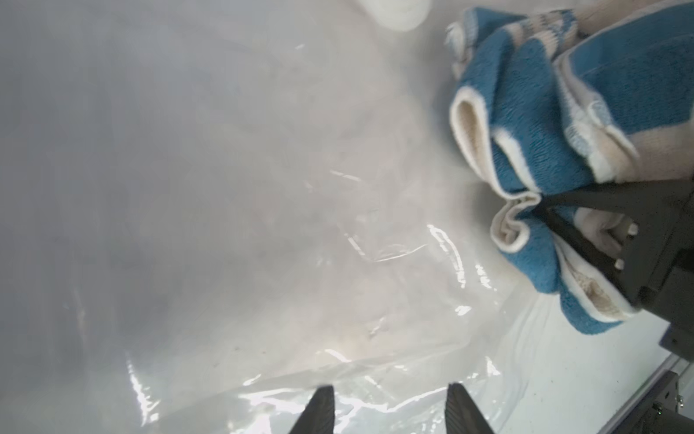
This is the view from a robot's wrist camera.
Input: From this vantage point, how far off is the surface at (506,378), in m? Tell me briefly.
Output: The surface at (506,378) is at a depth of 0.238 m.
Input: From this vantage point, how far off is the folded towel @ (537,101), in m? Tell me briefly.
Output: The folded towel @ (537,101) is at a depth of 0.145 m.
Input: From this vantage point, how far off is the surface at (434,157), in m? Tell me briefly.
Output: The surface at (434,157) is at a depth of 0.185 m.
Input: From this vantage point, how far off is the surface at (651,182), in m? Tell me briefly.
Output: The surface at (651,182) is at a depth of 0.130 m.
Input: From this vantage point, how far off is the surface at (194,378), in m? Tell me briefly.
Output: The surface at (194,378) is at a depth of 0.136 m.
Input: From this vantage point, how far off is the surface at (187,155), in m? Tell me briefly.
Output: The surface at (187,155) is at a depth of 0.128 m.
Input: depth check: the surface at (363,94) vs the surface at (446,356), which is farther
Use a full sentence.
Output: In terms of distance to the camera, between the surface at (363,94) and the surface at (446,356) the larger belongs to the surface at (446,356).
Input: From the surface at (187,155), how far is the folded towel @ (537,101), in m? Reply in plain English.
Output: Straight-line distance, the surface at (187,155) to the folded towel @ (537,101): 0.167 m.
